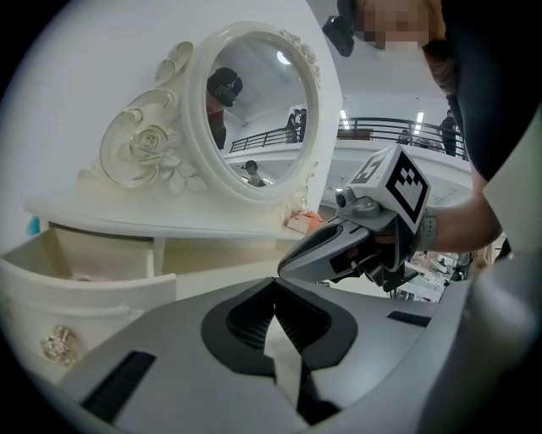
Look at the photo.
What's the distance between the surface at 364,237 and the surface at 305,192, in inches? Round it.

approx. 19 inches

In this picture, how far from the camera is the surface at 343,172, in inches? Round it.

approx. 131 inches

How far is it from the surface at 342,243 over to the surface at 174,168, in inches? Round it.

approx. 11 inches

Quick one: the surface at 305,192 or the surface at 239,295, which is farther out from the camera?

the surface at 305,192

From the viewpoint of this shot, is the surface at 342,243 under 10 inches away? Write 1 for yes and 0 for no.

1

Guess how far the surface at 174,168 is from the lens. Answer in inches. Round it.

approx. 8 inches

